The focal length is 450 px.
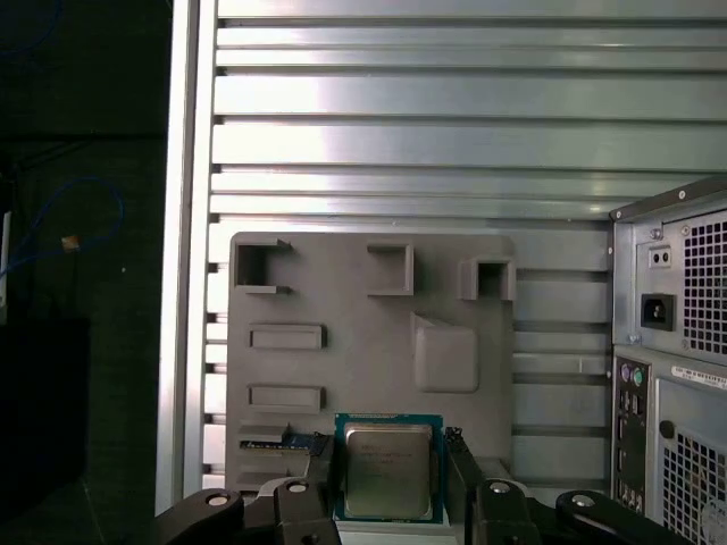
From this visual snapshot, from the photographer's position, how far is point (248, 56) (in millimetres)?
362

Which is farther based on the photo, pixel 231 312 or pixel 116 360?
pixel 116 360

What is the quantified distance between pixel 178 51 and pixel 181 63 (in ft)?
0.03

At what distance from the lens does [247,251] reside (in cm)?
32.5

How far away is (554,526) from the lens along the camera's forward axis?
10.5 cm

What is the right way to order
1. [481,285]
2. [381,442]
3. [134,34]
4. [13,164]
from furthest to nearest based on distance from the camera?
[134,34]
[13,164]
[481,285]
[381,442]

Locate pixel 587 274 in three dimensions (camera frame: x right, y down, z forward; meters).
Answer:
(0.173, -0.003, 0.346)

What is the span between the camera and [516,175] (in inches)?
13.76

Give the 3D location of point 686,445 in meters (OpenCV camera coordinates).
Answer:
(0.182, 0.095, 0.251)

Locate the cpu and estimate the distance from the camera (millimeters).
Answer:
(389, 468), 150 millimeters

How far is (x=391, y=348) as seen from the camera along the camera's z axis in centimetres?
34.3

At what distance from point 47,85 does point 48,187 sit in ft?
0.94

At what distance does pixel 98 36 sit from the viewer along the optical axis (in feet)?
4.06

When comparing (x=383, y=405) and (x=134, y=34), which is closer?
(x=383, y=405)

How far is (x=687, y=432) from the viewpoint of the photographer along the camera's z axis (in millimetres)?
250

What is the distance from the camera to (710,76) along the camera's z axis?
346 millimetres

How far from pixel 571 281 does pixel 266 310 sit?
0.779ft

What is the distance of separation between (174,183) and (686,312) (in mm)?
376
